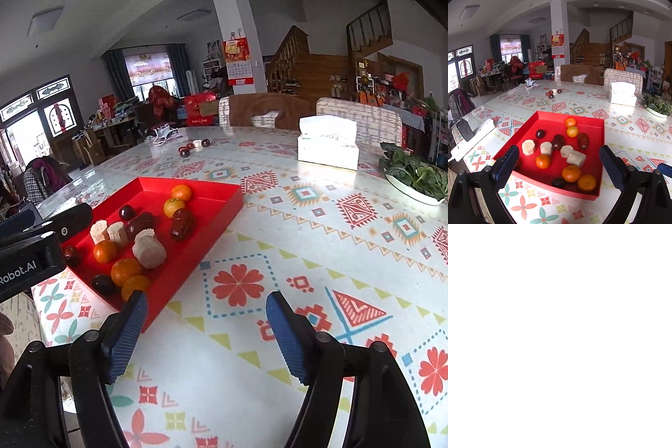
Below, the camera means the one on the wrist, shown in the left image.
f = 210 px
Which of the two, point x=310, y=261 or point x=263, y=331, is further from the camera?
Point x=310, y=261
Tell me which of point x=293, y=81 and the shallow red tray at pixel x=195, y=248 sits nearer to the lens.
The shallow red tray at pixel x=195, y=248
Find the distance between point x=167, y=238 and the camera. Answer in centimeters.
28.8 cm
